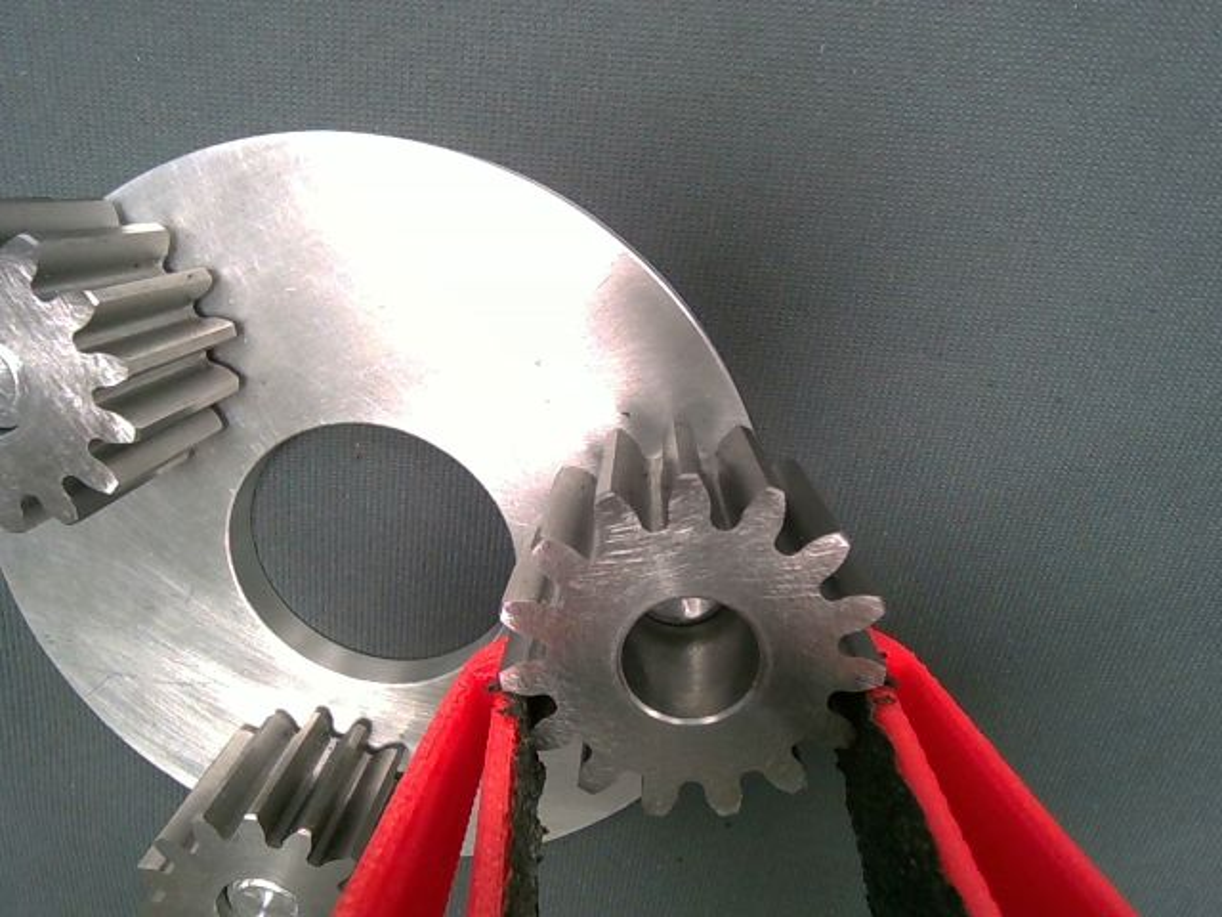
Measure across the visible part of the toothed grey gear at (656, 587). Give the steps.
Physical size ≈ 4.8 cm
Endpoints: (575, 468), (794, 790)
Size in the image = √((794 − 575)² + (790 − 468)²) = 389 px
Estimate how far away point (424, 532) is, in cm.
12.9
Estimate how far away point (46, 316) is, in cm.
8.9
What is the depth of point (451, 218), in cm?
10.5
